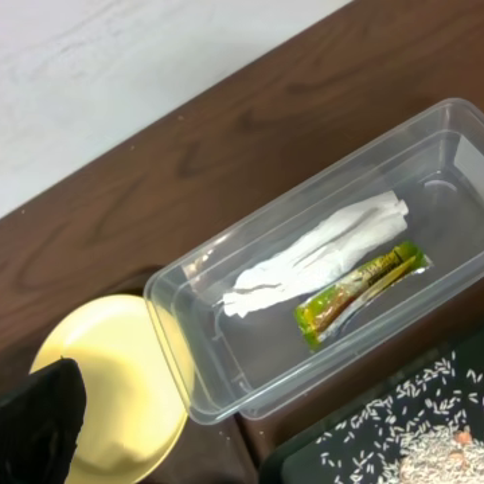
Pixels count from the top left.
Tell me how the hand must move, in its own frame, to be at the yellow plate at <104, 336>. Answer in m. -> It's 0.207 meters left, 0.219 meters down and 0.311 meters forward in the gripper's frame.
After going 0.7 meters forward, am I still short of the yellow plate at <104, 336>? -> No.
